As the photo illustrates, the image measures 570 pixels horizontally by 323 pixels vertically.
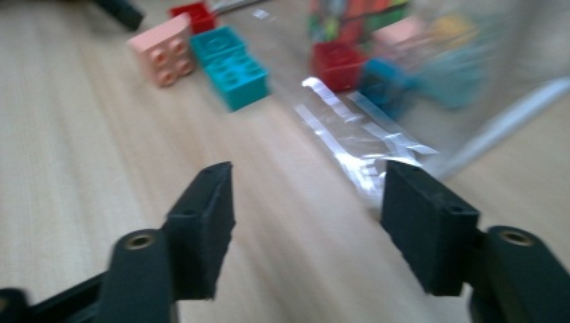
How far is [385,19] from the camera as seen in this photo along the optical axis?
205 mm

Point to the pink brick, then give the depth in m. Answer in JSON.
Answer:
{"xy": [161, 50], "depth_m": 0.194}

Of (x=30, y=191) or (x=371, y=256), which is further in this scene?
(x=30, y=191)

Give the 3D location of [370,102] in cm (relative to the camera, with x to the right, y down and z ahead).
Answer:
(5.7, -3.9, 19.4)

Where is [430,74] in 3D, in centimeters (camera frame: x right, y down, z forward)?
(9.7, -5.7, 19.3)

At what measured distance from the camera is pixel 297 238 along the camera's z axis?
14.7 cm

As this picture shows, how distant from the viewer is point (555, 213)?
6.09 inches

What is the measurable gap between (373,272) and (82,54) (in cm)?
27.4

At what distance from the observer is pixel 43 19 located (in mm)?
276

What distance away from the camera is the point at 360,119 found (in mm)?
196

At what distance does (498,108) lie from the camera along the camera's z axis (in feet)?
0.658

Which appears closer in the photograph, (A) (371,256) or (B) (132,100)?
(A) (371,256)

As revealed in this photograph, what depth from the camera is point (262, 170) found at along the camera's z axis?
0.565 ft

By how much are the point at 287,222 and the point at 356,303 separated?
50 mm

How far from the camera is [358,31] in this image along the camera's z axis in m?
0.205

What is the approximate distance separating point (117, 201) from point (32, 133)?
88mm

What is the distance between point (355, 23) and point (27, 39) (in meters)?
0.279

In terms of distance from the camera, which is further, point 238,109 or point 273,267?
point 238,109
